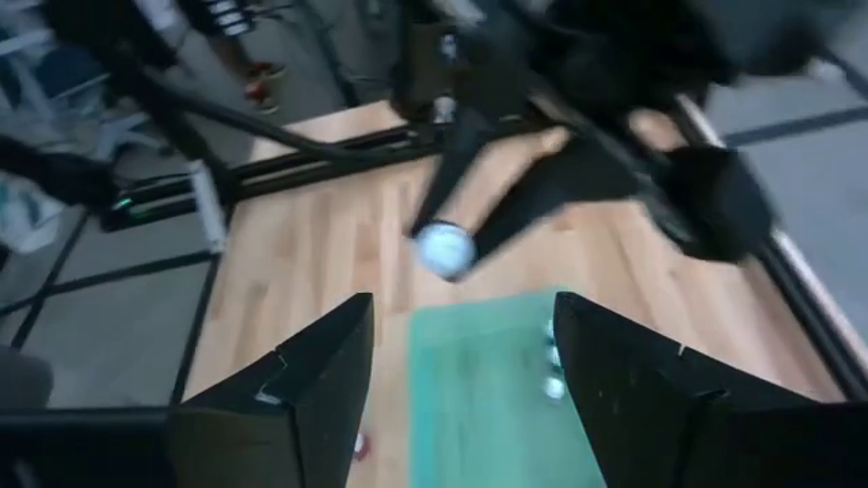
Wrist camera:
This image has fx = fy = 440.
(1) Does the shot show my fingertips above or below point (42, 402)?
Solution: Above
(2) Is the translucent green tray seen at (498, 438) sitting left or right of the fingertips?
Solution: right
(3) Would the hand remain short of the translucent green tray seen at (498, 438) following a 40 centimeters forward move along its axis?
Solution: No
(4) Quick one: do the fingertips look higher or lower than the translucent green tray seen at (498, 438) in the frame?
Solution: Higher
